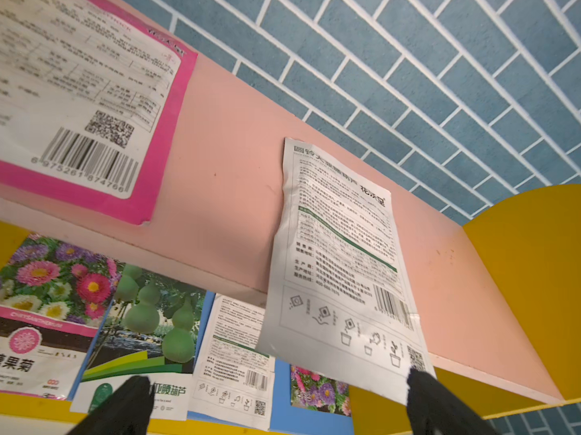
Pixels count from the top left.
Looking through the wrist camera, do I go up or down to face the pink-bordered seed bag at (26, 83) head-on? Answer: Up.
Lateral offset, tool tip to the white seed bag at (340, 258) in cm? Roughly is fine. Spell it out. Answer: Right four centimetres.
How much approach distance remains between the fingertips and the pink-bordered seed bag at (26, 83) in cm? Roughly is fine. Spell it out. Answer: Seven centimetres.
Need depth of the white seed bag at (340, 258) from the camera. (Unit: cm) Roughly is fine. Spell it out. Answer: Sixteen centimetres.
